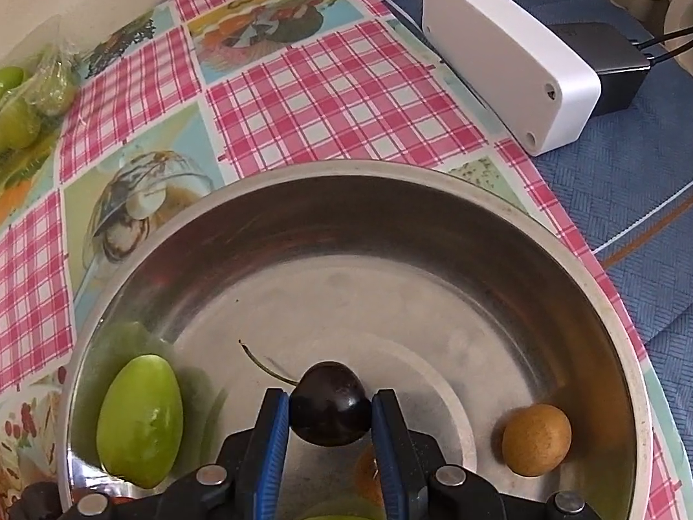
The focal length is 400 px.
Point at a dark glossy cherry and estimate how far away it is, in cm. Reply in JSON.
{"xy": [330, 406], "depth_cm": 11.9}
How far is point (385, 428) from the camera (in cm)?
9.9
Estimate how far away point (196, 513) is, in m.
0.07
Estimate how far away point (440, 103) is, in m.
0.19
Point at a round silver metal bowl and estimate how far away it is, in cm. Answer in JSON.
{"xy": [409, 275], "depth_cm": 16.1}
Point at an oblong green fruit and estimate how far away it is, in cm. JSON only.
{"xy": [140, 430], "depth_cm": 13.8}
